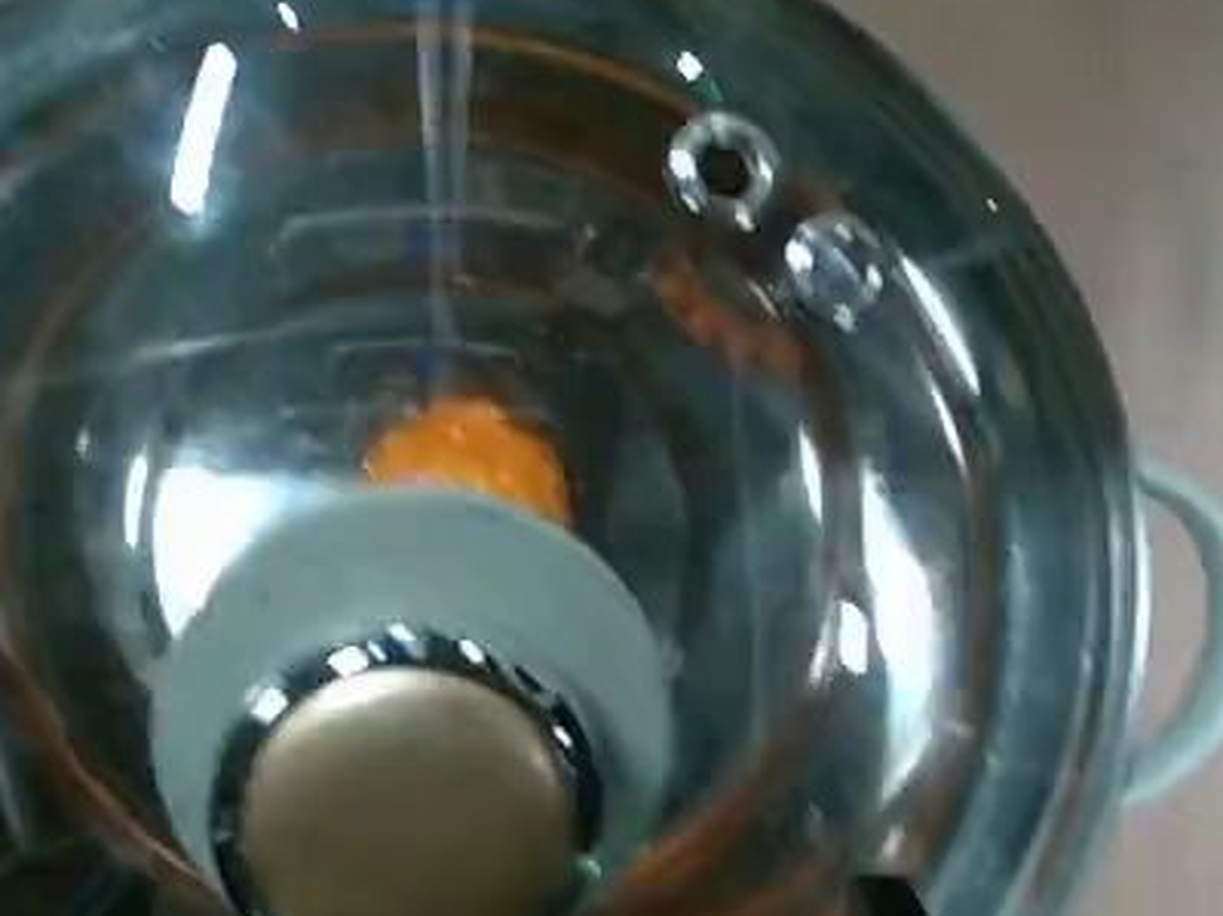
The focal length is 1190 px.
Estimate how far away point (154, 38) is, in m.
0.167
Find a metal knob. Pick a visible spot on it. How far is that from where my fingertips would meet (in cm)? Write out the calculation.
Where the fingertips would meet: pixel (506, 896), depth ≈ 15.6 cm
Metal knob: pixel (403, 813), depth ≈ 12.4 cm
Forward = object depth - fingertip depth = 12.4 - 15.6 = -3.2 cm
Right of the fingertips ≈ -0.9 cm
Down from the fingertips ≈ -1.9 cm
Straight-line distance = sqrt(forward^2 + right^2 + down^2) = sqrt((-3.2)^2 + (-0.9)^2 + (-1.9)^2) = 3.8 cm
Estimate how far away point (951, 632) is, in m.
0.180
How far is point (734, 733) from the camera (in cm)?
18.3
